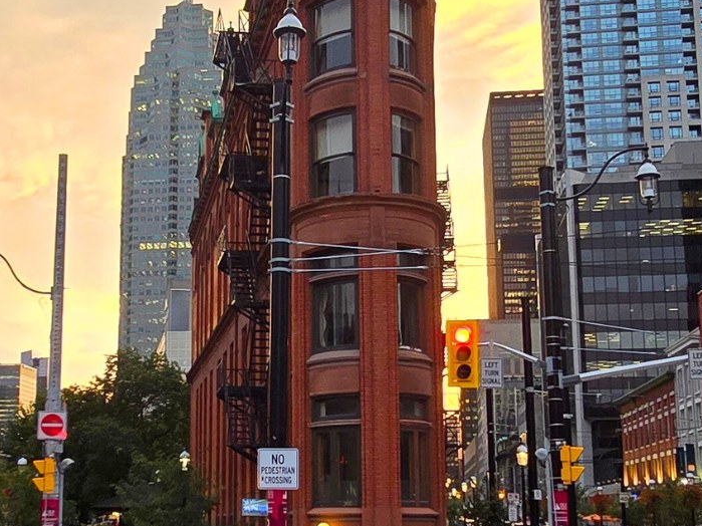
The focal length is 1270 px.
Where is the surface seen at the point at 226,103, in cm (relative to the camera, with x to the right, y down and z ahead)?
(-518, -656, 5166)

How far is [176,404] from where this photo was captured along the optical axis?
249 feet

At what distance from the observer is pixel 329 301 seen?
33.4 metres

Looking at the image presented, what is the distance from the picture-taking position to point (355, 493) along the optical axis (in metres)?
32.3

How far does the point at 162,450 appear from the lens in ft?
219

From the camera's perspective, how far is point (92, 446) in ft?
221

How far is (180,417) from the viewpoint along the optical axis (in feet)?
248

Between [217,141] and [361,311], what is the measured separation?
2994cm

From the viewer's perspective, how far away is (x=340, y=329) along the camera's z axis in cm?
3305

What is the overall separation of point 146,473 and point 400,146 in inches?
925

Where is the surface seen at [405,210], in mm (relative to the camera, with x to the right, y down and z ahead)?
(1373, -1403, 33378)

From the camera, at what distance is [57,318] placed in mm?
23812

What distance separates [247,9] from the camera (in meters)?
49.3

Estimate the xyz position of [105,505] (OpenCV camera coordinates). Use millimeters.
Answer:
(-13197, 12947, 67463)
